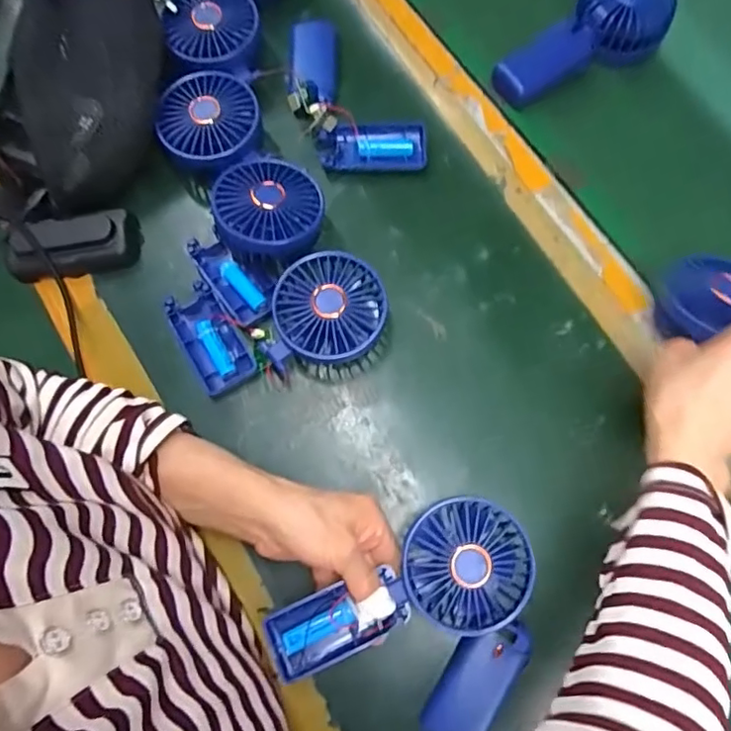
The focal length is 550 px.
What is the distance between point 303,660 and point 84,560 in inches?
6.74

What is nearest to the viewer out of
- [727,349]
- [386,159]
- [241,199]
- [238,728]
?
[238,728]

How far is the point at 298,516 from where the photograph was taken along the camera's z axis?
344mm

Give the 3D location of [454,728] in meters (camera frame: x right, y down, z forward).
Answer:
(0.060, 0.245, 0.365)

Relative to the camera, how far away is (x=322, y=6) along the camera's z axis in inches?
20.62

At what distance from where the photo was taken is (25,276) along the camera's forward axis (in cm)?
47.7

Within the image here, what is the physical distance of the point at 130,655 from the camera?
0.247m

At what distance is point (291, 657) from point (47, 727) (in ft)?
0.597

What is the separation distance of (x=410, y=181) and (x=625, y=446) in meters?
0.291

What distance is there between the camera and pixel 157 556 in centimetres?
30.5

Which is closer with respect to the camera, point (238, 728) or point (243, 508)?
point (238, 728)

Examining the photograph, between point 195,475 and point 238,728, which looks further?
point 195,475

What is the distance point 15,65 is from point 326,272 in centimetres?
31.2

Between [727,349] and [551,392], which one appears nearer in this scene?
[727,349]

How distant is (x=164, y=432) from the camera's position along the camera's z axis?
373 millimetres

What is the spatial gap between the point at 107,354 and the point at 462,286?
30.5cm

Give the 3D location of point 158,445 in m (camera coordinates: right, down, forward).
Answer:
(-0.137, 0.053, 0.364)

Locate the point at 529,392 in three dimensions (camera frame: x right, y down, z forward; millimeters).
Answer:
(135, 22, 451)

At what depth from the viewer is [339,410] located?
1.446 ft

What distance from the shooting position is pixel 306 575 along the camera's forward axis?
41.2cm

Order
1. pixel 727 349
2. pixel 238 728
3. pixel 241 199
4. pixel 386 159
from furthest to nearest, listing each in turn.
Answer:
pixel 386 159, pixel 241 199, pixel 727 349, pixel 238 728

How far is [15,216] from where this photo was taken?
1.590ft

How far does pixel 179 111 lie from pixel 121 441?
295mm
